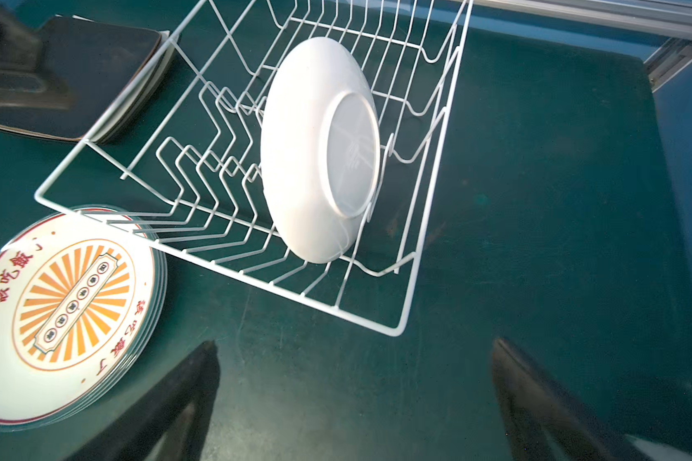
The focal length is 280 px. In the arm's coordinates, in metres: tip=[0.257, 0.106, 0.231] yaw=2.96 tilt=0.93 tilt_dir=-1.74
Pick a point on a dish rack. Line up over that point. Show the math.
Dish rack: pixel (226, 210)
Spot straight below the gripper: (350, 345)
Offset right in the image ≈ -0.156 m
Offset up in the image ≈ 0.145 m
Image right, in the arm's axes = (cos(yaw), sin(yaw)) = (cos(2.96), sin(2.96)) = (-0.984, 0.181)
Image up, in the arm's axes = (-sin(yaw), cos(yaw)) = (-0.181, -0.984)
Move = offset right × image right + offset up × image up = -0.156 × (-0.984, 0.181) + 0.145 × (-0.181, -0.984) = (0.127, -0.171) m
Goal = tip + move = (0.257, 0.106) + (0.127, -0.171) = (0.384, -0.065) m
Length of the move = √(0.127² + (-0.171)²) = 0.213 m
Lined up before the move (within 0.02 m)? 0.213 ≥ 0.02, so no
